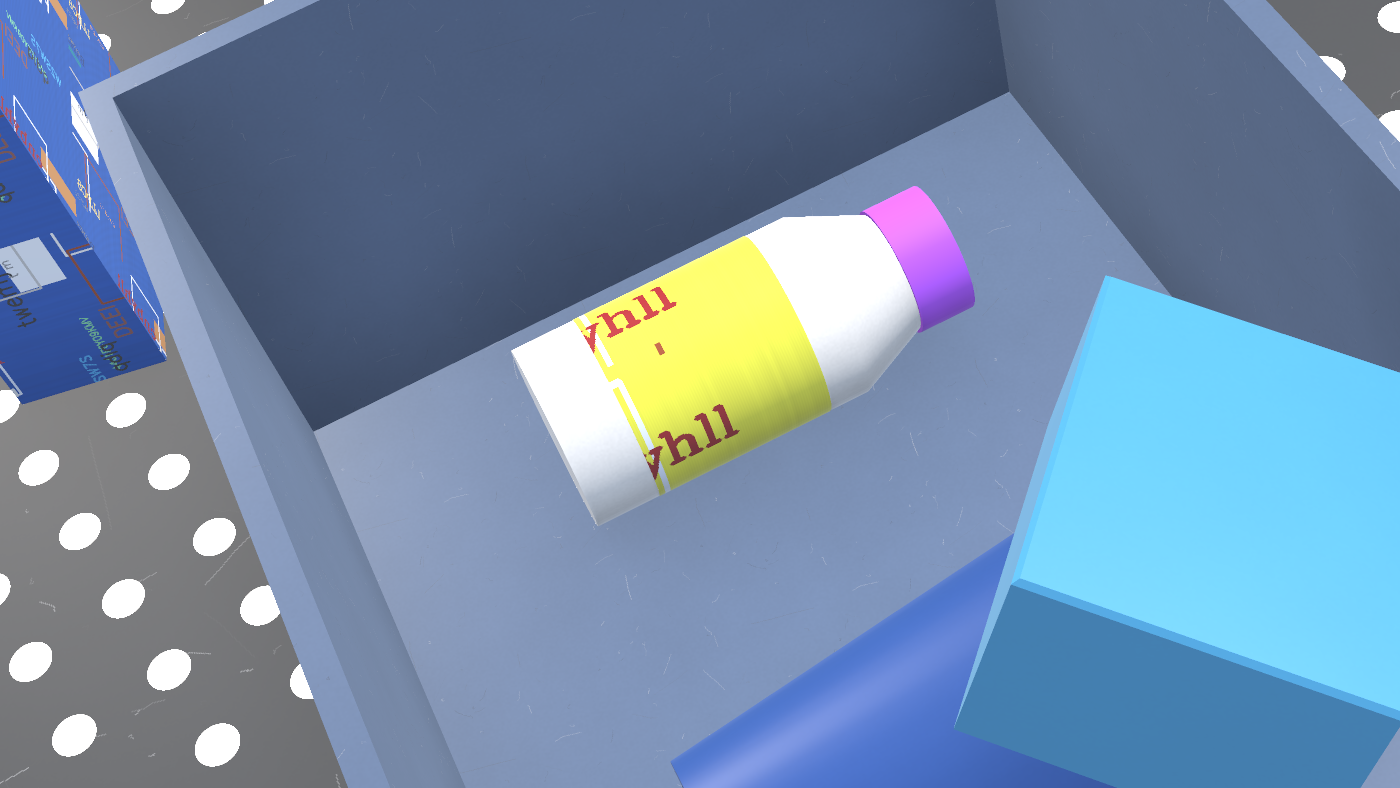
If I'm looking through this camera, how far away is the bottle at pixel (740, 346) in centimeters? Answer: 49
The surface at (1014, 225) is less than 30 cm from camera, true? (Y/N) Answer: N
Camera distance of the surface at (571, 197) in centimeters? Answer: 53
